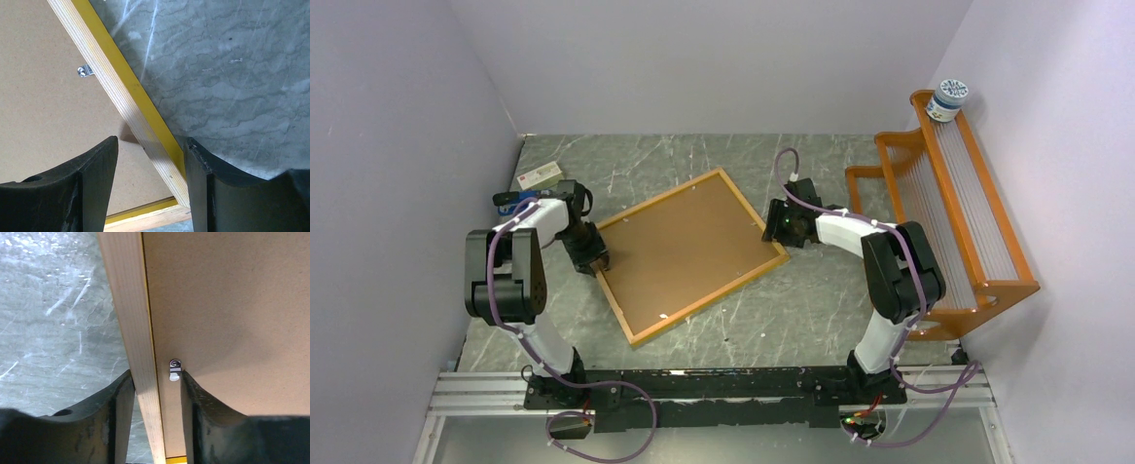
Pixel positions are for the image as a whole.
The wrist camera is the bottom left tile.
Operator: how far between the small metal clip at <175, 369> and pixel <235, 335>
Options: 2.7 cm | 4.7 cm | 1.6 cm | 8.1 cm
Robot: 4.7 cm
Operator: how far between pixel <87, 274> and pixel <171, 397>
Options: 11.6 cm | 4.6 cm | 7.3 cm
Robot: 11.6 cm
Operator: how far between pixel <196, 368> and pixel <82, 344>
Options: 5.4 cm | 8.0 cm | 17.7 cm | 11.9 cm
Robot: 8.0 cm
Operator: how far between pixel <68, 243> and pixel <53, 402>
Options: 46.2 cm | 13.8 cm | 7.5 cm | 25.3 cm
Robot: 13.8 cm
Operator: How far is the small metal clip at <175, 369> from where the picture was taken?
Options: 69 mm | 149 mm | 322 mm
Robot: 149 mm
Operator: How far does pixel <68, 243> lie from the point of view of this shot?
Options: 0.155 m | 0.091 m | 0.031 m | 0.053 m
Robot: 0.091 m
